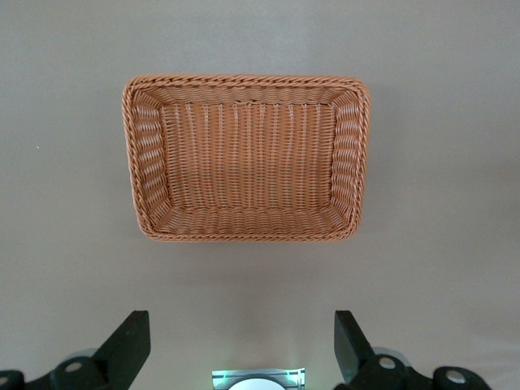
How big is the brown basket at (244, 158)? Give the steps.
True size: about 34.0 cm
Opposite edges: (128, 157), (366, 157)
Size in pixels = 366 - 128 = 238 px
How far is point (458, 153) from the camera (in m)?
0.521
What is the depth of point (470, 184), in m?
0.537
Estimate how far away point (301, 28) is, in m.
0.462
